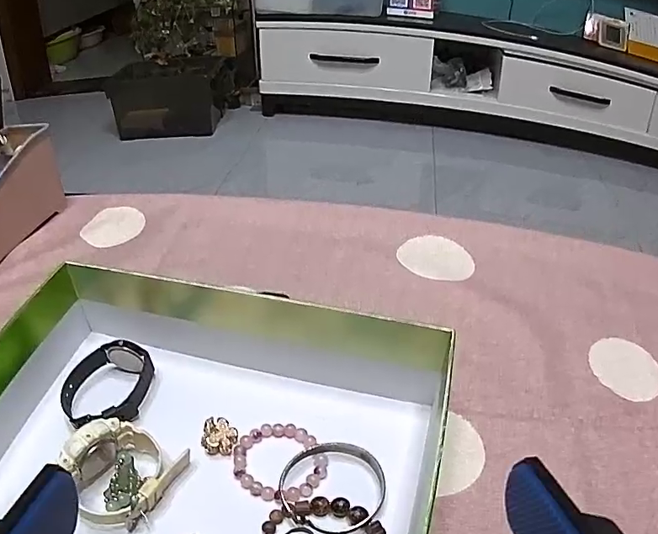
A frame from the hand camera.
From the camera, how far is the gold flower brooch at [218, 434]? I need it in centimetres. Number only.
30.3
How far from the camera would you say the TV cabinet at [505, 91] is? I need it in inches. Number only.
65.8
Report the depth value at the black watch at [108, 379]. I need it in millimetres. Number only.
348
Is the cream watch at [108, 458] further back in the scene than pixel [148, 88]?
Nope.
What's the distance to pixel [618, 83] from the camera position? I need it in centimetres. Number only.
155.4
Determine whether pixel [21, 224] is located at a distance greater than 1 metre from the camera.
Nope.
